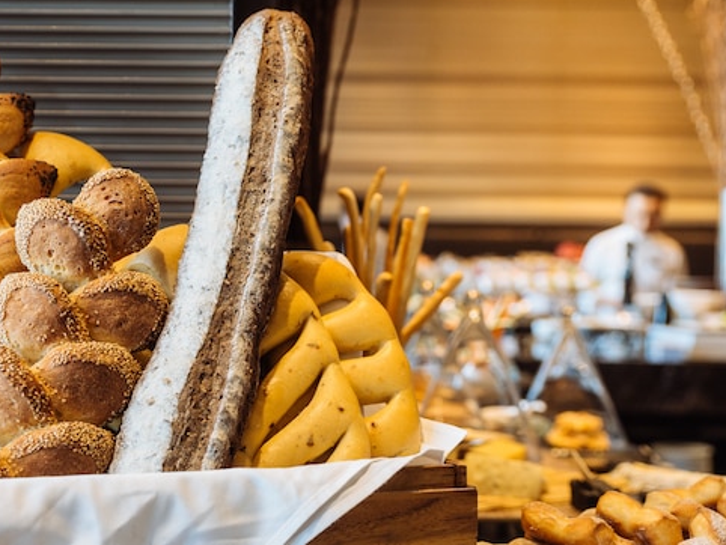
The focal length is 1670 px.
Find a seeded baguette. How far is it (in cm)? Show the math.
Location: (229, 258)
Edge pixels: (175, 470), (288, 14)
Size in the image = √((288 - 175)² + (470 - 14)²) = 470 px
Physical size ≈ 43.2 cm
Depth = focal length × physical size / size in the image = 1670 × 43.2 / 470 = 153.5 cm
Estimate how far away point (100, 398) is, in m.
1.496
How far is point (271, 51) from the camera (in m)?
1.615
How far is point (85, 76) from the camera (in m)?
1.960
